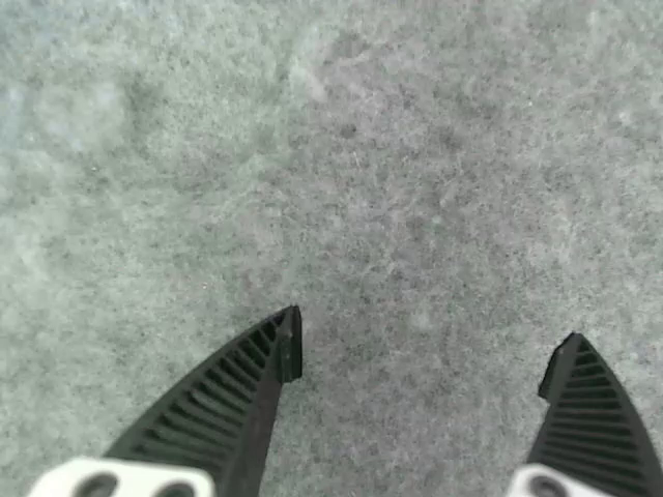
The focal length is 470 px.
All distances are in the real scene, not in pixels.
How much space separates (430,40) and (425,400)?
109 mm

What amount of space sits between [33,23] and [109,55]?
2.3cm

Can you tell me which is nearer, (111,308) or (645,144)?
(111,308)

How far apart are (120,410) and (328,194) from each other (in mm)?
82

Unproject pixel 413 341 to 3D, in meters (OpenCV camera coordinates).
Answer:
(0.021, 0.027, 0.137)

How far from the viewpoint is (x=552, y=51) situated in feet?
0.492

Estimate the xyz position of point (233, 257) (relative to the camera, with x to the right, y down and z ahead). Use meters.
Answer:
(-0.031, 0.002, 0.132)

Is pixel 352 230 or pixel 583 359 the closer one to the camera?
pixel 583 359

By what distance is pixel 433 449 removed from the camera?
13.5 centimetres

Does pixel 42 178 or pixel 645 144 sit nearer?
pixel 42 178

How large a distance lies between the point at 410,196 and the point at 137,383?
0.093 meters

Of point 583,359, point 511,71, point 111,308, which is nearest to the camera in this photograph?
point 583,359

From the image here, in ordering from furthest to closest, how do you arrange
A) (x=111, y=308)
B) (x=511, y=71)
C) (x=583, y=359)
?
(x=511, y=71), (x=111, y=308), (x=583, y=359)

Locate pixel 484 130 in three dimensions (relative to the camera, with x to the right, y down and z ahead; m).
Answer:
(0.044, -0.037, 0.145)

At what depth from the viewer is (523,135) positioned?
14.7 centimetres

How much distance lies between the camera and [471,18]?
0.484 ft

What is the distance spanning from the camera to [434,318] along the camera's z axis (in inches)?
5.44

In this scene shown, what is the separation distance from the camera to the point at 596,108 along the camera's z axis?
0.493ft

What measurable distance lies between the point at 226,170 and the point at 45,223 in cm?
5.0

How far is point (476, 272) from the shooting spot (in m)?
0.141

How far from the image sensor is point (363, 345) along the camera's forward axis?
13.5 cm

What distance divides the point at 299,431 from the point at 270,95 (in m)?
0.097

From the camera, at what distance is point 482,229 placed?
143 mm
